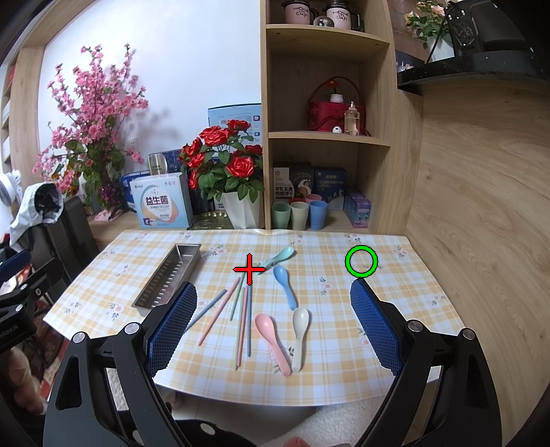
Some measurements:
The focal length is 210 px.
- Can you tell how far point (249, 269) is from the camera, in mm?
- 598mm
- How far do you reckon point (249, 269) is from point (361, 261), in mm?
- 342mm
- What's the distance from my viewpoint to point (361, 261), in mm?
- 614mm
